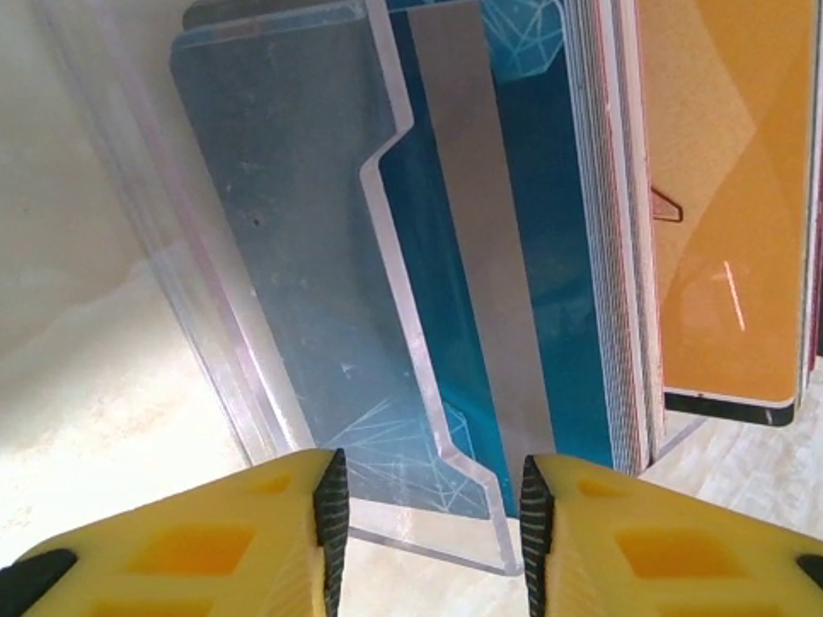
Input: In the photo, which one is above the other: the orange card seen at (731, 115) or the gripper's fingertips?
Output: The orange card seen at (731, 115).
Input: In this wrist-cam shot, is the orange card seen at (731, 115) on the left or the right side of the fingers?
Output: Right.
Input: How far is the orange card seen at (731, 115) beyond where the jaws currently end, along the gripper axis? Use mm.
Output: Roughly 22 mm.
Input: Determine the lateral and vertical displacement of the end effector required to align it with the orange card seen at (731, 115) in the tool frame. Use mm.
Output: Right by 41 mm, up by 47 mm.
